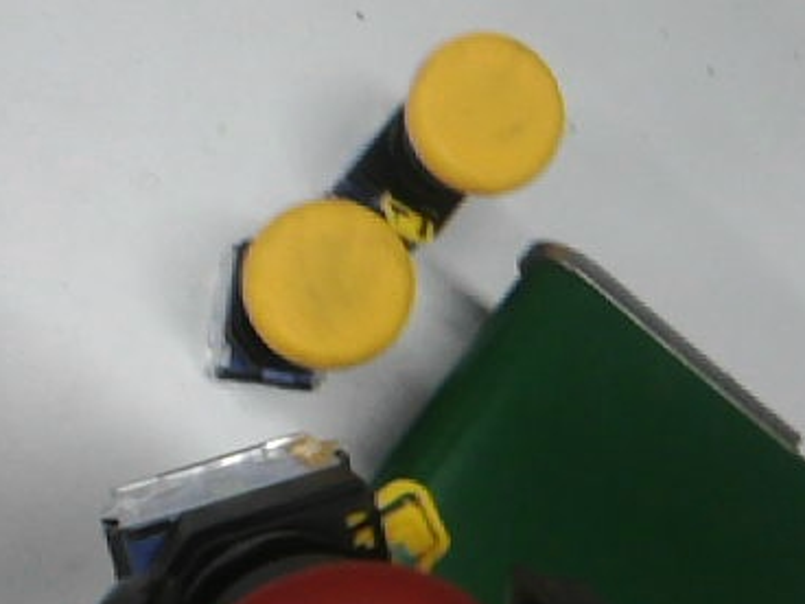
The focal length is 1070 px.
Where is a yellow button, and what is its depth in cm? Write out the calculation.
Location: (486, 119)
Edges: (430, 169), (541, 57)
Span in the image = √((541 - 430)² + (169 - 57)²) = 158 px
Actual span ≈ 3.8 cm
Distance from the camera = focal length × actual span / span in the image = 1070 × 3.8 / 158 = 25.7 cm
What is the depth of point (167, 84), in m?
0.299
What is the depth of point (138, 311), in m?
0.294
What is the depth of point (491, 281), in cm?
32.2
